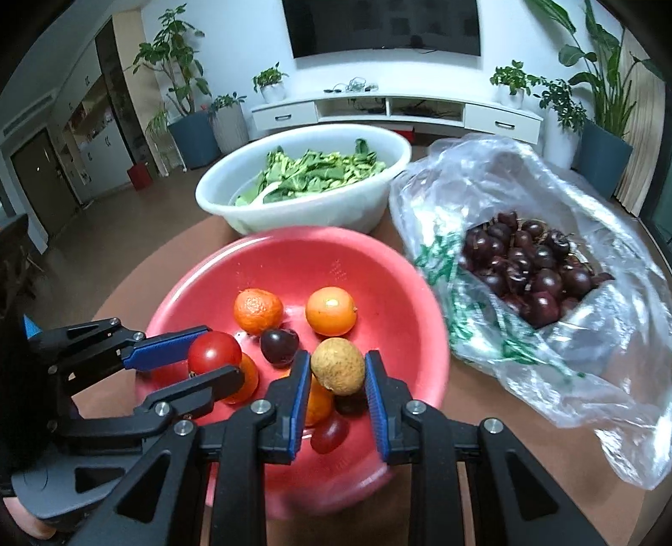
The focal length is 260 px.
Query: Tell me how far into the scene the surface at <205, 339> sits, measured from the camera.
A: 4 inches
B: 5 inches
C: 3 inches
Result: B
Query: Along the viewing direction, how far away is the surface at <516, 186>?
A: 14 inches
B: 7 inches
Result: B
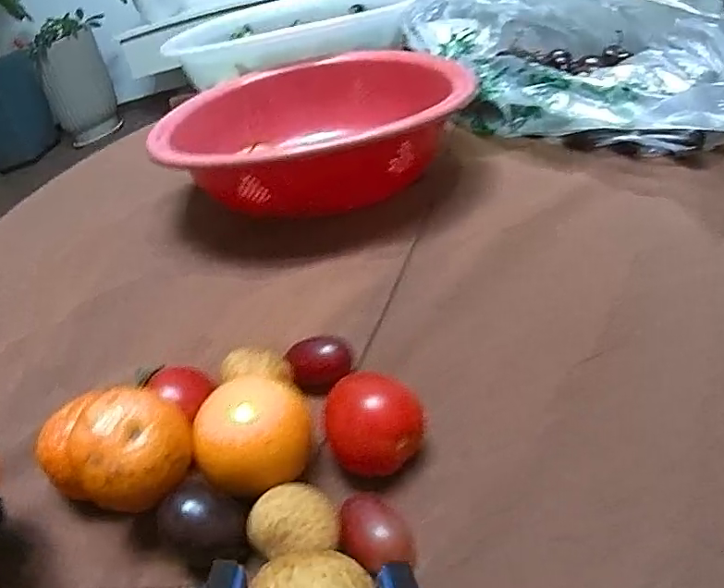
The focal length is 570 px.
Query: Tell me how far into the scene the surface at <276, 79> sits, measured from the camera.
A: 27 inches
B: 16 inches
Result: B
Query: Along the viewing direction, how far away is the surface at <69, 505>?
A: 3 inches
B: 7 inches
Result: B
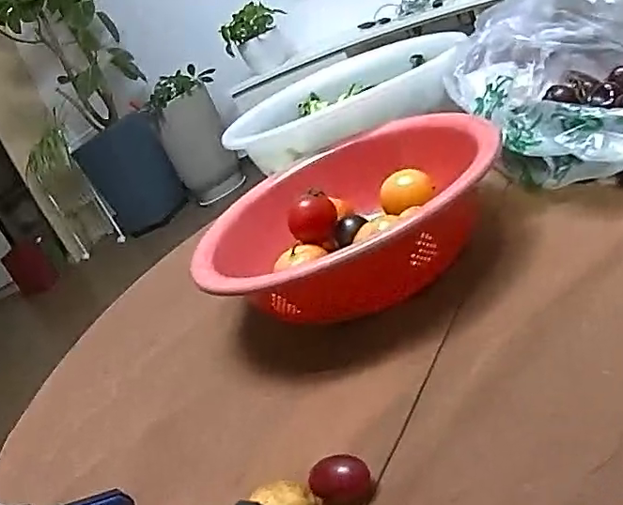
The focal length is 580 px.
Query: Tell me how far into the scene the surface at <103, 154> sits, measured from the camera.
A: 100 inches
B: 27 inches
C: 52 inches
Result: A
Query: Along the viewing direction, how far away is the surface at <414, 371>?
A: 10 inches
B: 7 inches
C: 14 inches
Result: A
